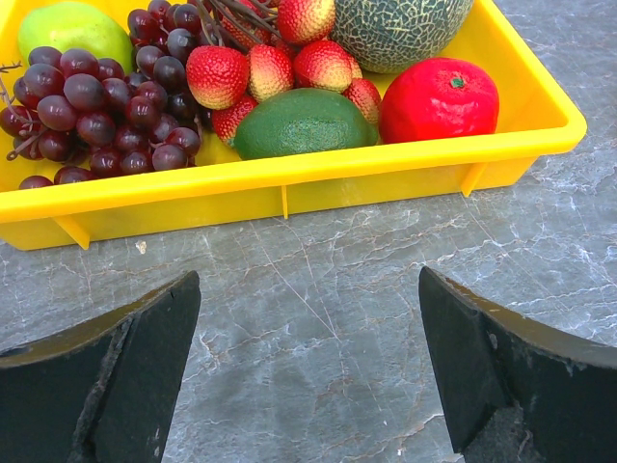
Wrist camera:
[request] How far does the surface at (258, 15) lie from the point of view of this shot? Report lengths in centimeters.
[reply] 26.0 cm
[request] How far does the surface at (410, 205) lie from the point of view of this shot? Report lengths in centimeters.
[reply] 26.6 cm
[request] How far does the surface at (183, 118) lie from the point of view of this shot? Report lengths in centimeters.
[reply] 26.7 cm
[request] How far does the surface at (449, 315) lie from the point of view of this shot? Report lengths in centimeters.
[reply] 11.6 cm
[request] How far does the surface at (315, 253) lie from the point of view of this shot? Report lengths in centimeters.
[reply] 24.4 cm
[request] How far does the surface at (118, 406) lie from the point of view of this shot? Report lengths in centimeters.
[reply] 8.7 cm
